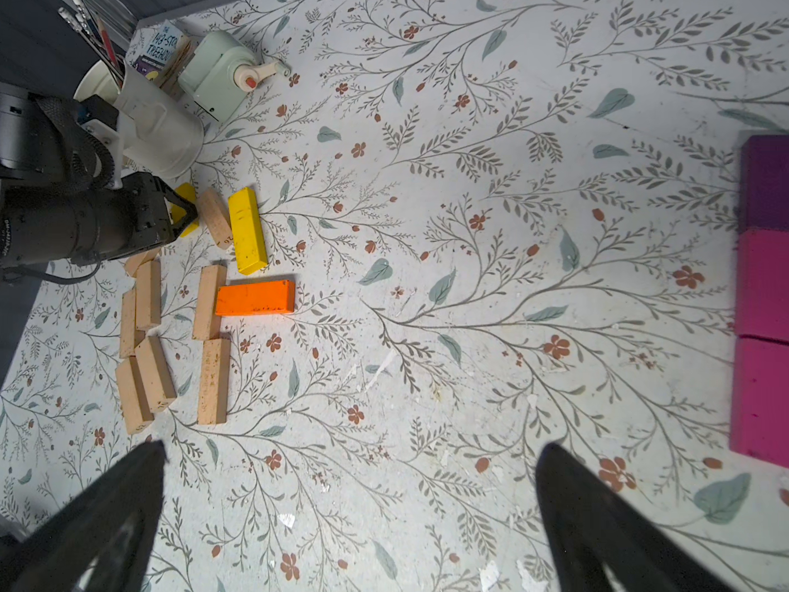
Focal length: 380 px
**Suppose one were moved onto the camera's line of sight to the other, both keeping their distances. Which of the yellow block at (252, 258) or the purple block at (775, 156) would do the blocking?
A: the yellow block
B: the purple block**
B

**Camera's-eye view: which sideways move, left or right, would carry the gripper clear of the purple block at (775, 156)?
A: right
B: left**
B

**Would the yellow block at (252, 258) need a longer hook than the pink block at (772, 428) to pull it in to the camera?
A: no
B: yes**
B

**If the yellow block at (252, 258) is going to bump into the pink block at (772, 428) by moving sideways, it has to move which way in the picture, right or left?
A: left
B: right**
B

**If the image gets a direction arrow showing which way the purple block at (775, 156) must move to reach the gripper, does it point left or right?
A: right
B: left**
B

